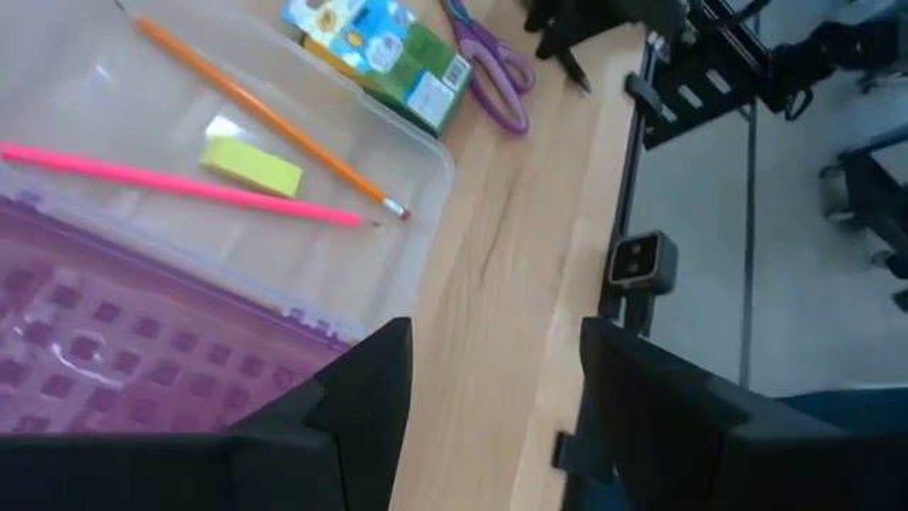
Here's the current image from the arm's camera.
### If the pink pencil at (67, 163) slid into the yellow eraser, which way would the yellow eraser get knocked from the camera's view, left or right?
Right

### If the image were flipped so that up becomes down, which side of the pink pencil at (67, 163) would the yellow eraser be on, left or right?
Right

